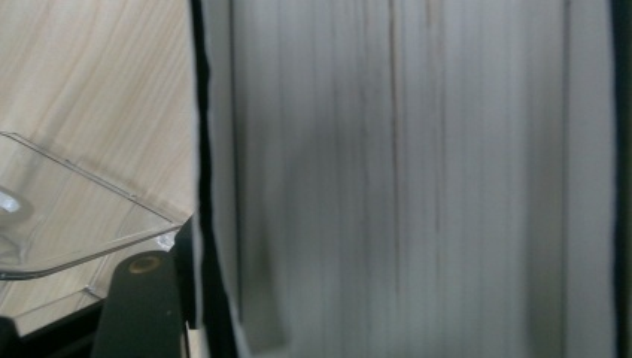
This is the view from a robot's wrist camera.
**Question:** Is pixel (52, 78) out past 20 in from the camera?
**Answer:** No.

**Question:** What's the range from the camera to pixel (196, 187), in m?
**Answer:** 0.242 m.

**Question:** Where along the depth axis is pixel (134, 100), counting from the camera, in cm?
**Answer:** 24.3 cm.

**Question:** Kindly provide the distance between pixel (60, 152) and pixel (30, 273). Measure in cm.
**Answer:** 17.2 cm.

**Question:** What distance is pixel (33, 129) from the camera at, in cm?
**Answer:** 24.4 cm.

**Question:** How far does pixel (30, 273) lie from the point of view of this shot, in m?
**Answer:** 0.111 m.

